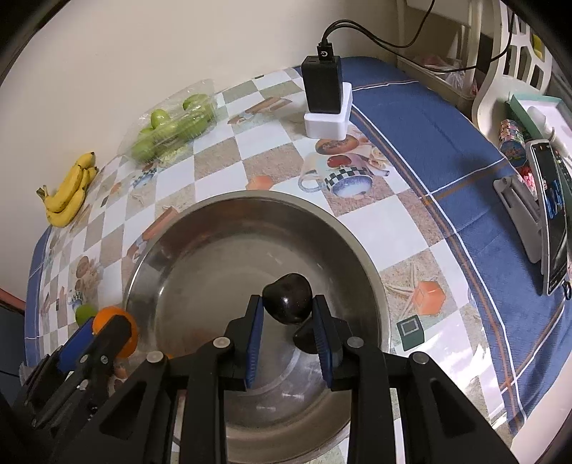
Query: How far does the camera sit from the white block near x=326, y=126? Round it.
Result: approximately 22 cm
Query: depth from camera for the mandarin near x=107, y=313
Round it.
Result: approximately 11 cm
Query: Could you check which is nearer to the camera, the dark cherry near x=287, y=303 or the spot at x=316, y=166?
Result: the dark cherry near x=287, y=303
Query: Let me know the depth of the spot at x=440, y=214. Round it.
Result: approximately 17 cm
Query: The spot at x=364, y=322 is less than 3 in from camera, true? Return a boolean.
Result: false
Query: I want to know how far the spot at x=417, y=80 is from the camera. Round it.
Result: approximately 28 cm
